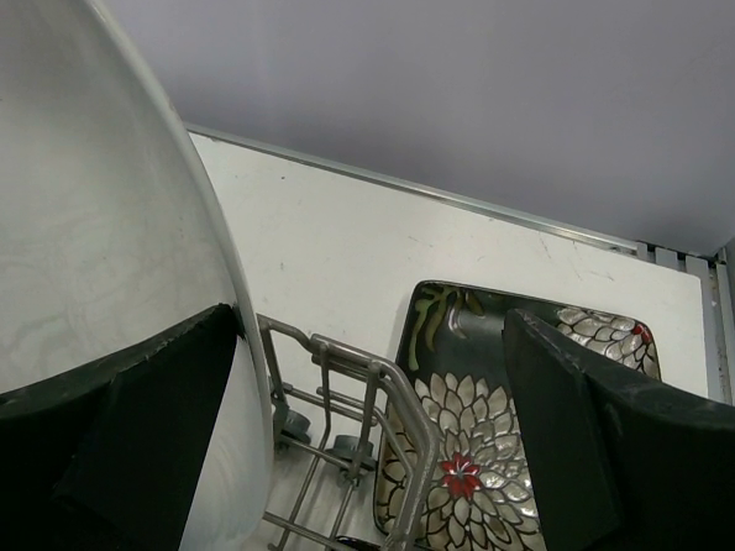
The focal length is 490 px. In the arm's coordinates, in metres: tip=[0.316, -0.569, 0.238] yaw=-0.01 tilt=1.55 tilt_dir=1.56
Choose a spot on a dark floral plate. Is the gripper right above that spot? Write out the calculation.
Dark floral plate: at (482, 502)
Spot straight below the gripper: (355, 480)
Offset right in the picture ≈ 0.082 m
Offset up in the picture ≈ -0.010 m
Picture right, in the arm's axes = (cos(yaw), sin(yaw)) = (cos(-0.01), sin(-0.01)) = (1.000, -0.010)
Picture up, in the arm's axes = (-sin(yaw), cos(yaw)) = (0.010, 1.000)
Move = offset right × picture right + offset up × picture up = 0.082 × (1.000, -0.010) + (-0.010) × (0.010, 1.000) = (0.082, -0.011) m
New position = tip + move = (0.316, -0.569) + (0.082, -0.011) = (0.398, -0.580) m
Length of the move = √(0.082² + (-0.011)²) = 0.083 m
Lined up (within 0.02 m)? 0.083 ≥ 0.02, so no
